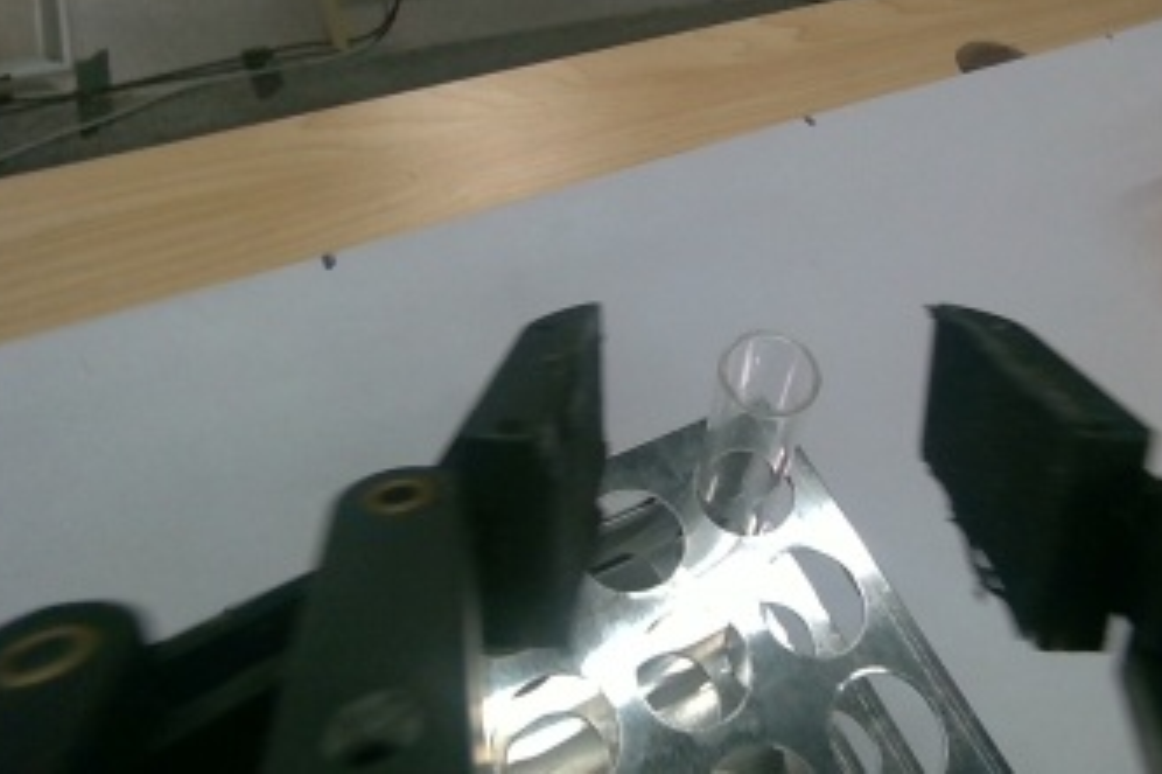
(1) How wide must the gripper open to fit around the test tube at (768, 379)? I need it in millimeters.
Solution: About 14 mm
